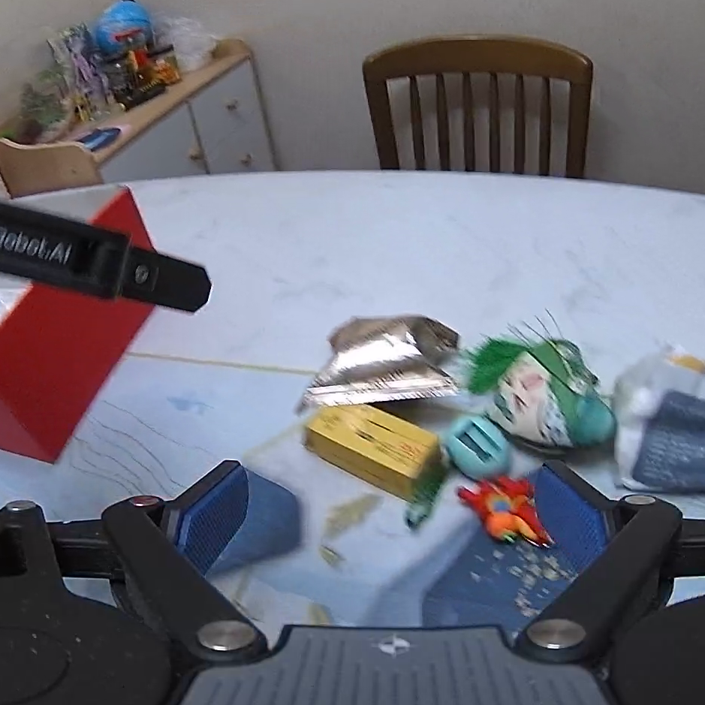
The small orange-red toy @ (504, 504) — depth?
282 mm.
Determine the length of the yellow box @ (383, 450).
80 mm.
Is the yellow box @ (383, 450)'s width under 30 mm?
No.
